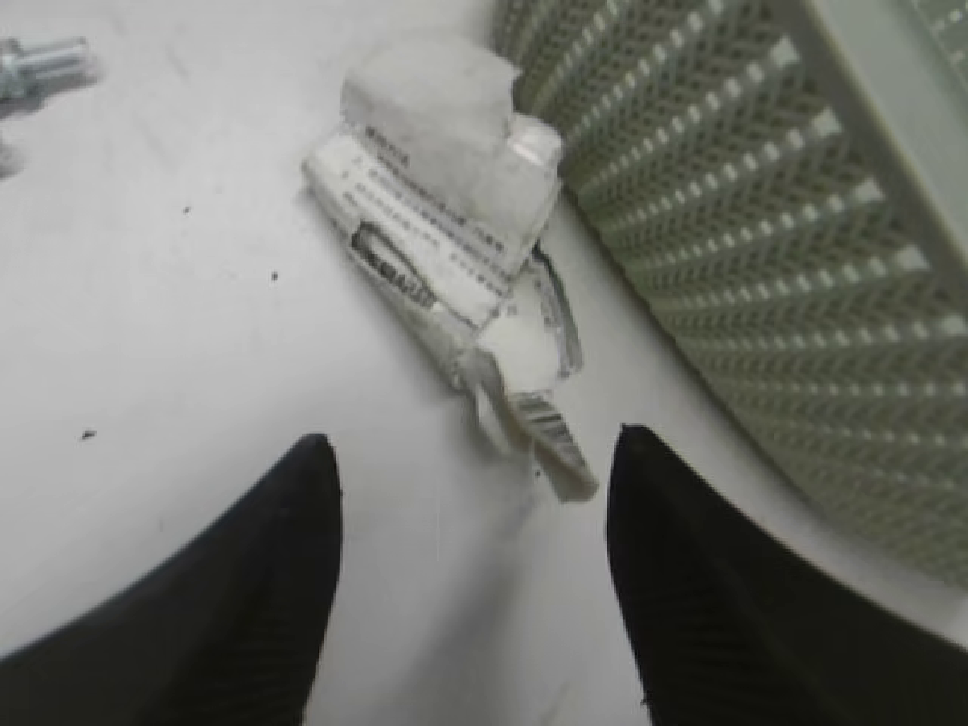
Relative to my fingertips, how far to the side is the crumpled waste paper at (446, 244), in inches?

0.2 inches to the left

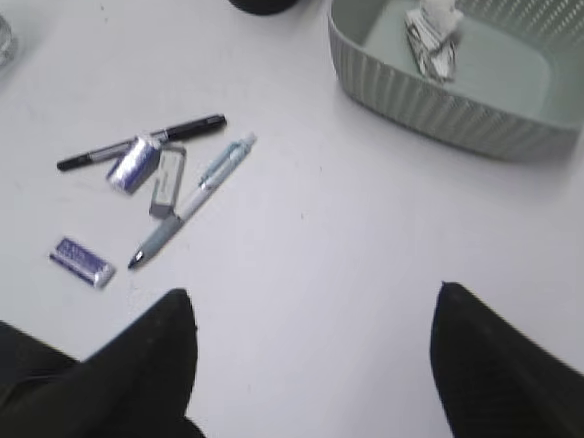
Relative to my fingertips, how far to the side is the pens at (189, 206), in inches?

3.8 inches to the left

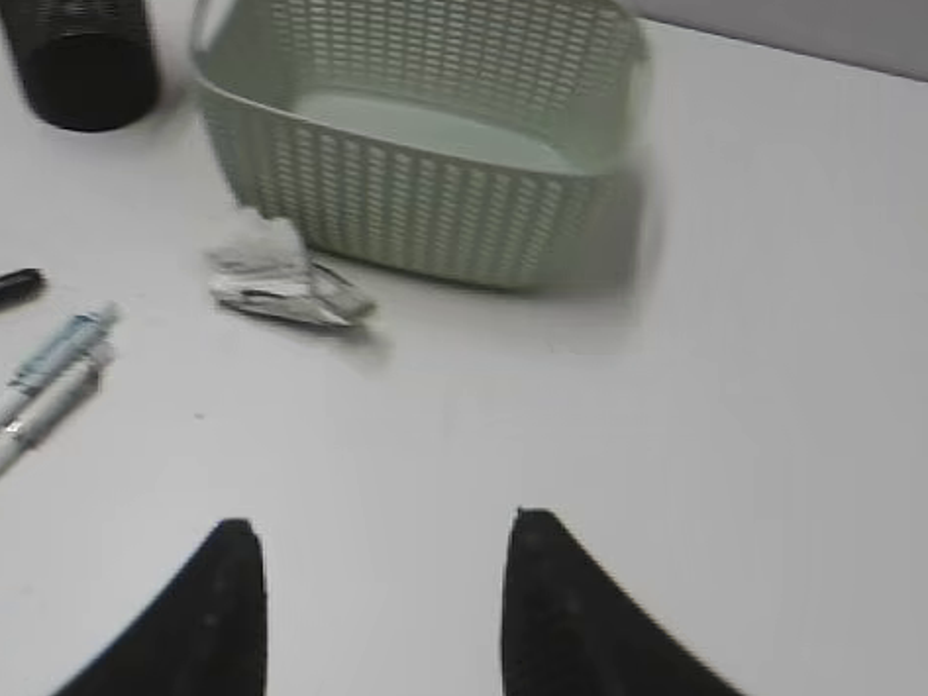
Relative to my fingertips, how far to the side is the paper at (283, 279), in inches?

1.8 inches to the left

